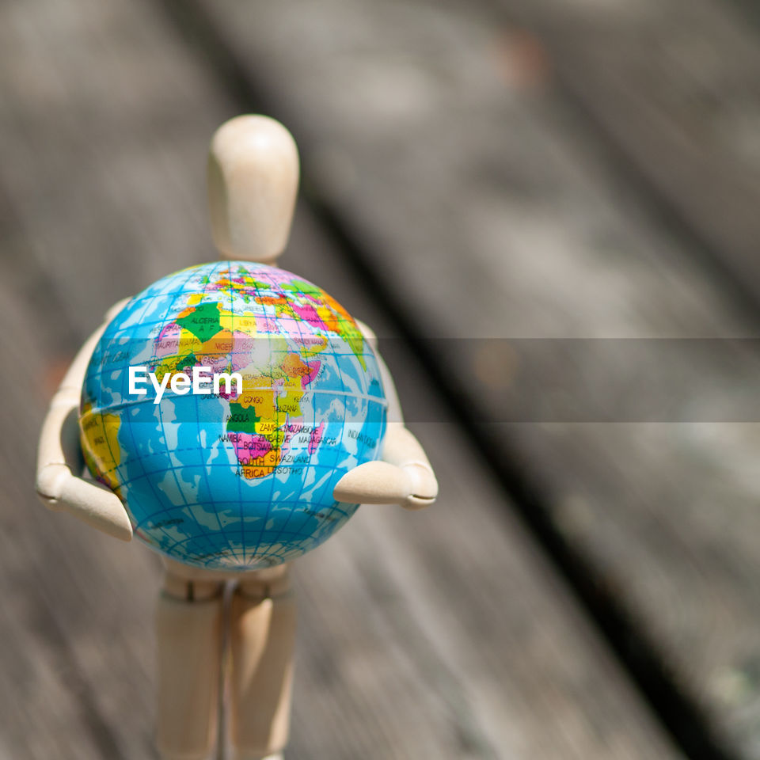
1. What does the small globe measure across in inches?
2.8 inches
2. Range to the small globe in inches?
11.7 inches
